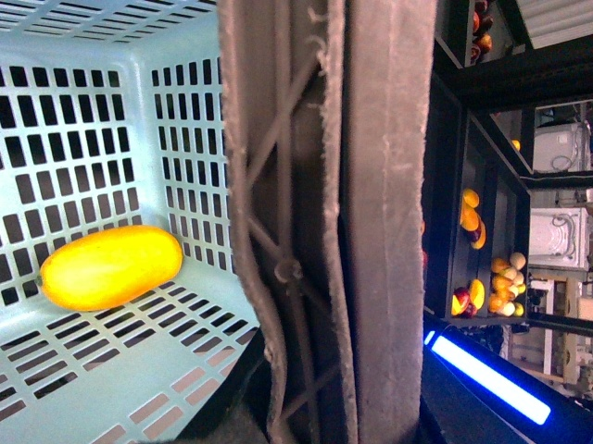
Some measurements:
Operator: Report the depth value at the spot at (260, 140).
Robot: Roughly 72 mm
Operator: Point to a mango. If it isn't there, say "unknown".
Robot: (109, 266)
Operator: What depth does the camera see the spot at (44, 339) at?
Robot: Roughly 271 mm
